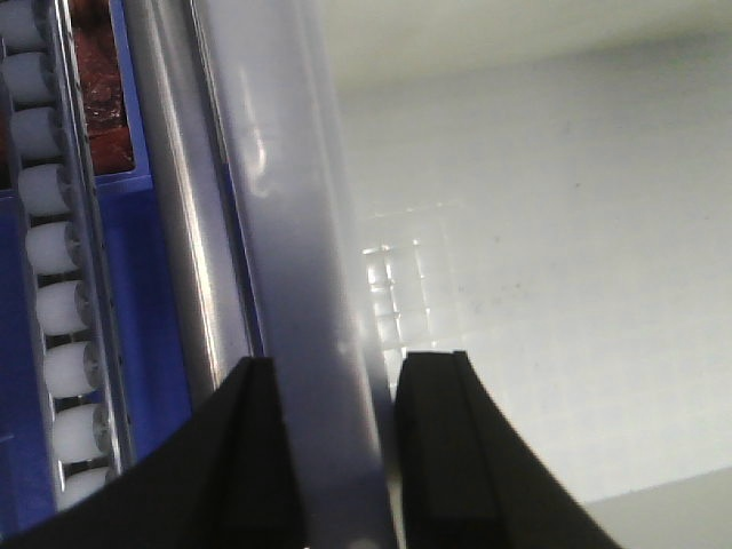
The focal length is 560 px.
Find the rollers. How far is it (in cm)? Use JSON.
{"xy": [47, 246], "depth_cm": 31.4}
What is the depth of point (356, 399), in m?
0.085
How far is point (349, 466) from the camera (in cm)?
8.5
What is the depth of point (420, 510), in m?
0.074
